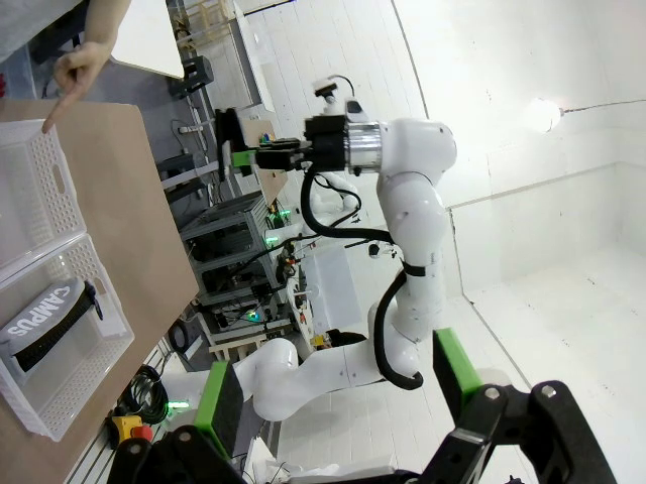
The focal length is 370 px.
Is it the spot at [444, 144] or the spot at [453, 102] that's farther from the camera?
The spot at [453, 102]

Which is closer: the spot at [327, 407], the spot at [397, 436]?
The spot at [397, 436]

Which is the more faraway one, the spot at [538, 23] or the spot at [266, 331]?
The spot at [538, 23]

